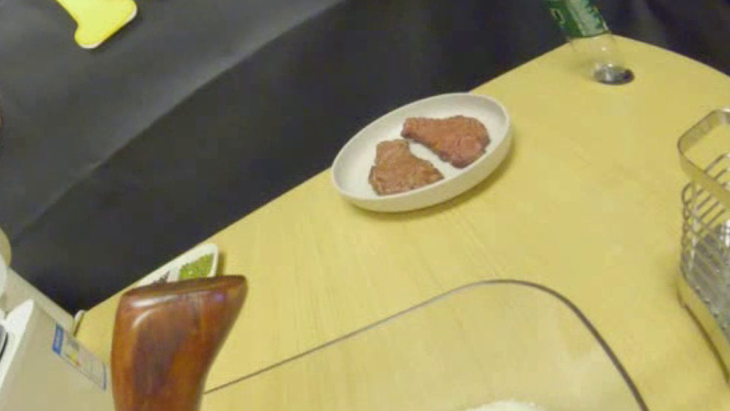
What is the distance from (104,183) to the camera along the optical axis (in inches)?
22.33

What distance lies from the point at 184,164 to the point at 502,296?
508 millimetres

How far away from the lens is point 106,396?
0.25 meters

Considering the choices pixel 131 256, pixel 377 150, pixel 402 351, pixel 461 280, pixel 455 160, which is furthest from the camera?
pixel 131 256

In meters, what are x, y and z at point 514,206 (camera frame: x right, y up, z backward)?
(0.132, 0.005, -0.354)

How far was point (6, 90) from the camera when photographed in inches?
18.89

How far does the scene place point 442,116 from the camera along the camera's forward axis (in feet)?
1.71

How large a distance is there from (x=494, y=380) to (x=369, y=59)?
1.785 ft

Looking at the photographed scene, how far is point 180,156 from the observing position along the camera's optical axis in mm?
600

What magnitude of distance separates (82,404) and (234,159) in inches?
18.73

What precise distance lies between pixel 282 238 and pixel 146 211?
0.873ft

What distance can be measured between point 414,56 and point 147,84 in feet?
1.35

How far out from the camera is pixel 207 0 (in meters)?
0.55

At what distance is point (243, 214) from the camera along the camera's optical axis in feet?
2.14

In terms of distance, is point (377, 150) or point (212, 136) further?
point (212, 136)

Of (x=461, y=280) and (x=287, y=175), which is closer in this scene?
(x=461, y=280)

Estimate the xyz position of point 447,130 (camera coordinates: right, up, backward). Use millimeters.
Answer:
(103, 99, -491)

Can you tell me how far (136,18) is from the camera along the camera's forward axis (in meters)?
0.53

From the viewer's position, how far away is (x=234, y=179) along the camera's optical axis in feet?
2.08

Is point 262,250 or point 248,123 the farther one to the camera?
point 248,123

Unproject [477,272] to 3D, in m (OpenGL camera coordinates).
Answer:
(0.086, -0.050, -0.309)

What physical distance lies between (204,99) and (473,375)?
21.46 inches

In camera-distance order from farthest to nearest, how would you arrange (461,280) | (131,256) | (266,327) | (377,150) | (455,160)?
(131,256), (377,150), (455,160), (266,327), (461,280)
